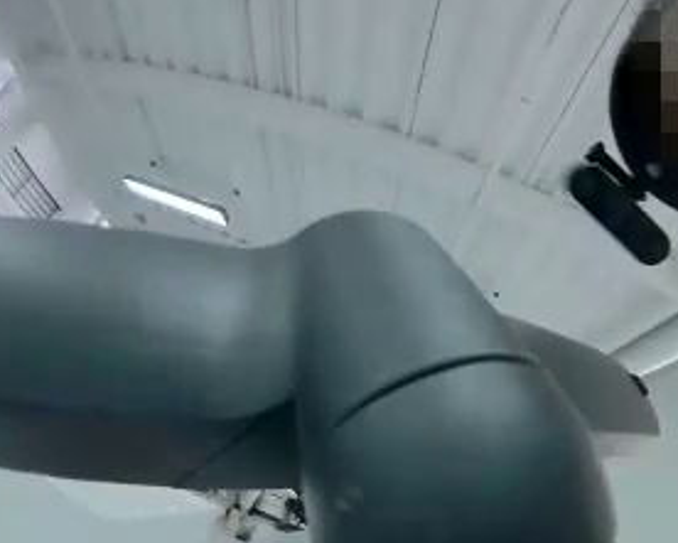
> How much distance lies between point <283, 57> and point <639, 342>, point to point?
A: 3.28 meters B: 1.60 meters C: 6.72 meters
A
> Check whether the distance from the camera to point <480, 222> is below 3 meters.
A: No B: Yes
B
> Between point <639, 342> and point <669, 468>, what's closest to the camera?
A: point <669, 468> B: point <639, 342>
A
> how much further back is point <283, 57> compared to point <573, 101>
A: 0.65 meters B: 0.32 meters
A
